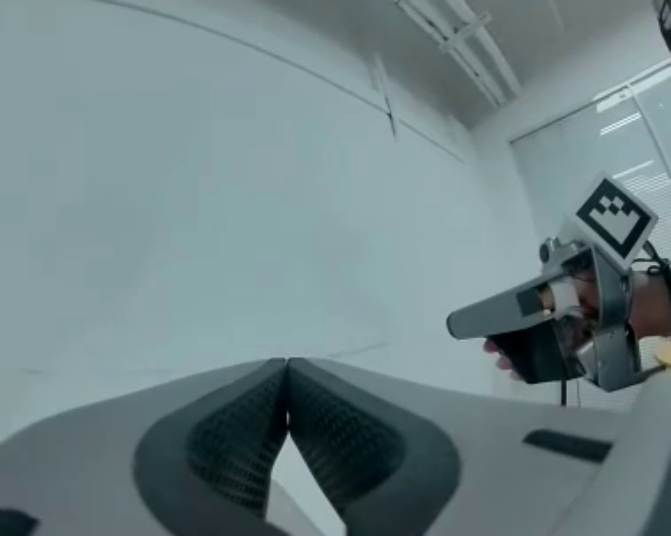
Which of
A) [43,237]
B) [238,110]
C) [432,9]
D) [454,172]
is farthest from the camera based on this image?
[454,172]

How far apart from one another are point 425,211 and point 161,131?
4.026ft

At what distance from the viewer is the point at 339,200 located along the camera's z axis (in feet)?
3.051

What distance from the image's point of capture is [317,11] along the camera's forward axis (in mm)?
1142

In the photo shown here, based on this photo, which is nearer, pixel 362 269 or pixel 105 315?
pixel 105 315

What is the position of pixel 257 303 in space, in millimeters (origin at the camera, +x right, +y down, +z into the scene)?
(-193, 92, 653)

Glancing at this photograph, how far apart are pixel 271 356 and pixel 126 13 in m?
1.153

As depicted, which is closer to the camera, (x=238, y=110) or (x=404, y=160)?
(x=238, y=110)

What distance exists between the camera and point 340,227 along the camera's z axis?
2.981 feet

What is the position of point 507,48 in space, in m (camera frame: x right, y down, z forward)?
(1.673, -1.892, 1.815)

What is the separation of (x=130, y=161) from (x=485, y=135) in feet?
8.792

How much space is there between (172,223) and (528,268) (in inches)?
97.72

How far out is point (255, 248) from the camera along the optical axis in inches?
26.55

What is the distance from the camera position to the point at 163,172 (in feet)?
1.733

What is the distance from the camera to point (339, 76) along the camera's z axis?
43.28 inches

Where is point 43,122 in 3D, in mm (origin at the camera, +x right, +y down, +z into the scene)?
(-647, -313, 323)

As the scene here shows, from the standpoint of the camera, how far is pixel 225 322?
58.8 centimetres

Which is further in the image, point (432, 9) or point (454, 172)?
point (454, 172)

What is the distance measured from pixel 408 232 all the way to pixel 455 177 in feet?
3.020

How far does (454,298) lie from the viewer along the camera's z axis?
1.384 m

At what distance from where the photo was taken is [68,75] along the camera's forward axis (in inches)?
13.86

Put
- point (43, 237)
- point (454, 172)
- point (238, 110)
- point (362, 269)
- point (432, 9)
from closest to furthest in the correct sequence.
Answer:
1. point (43, 237)
2. point (238, 110)
3. point (362, 269)
4. point (432, 9)
5. point (454, 172)

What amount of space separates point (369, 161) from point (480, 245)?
1175 mm
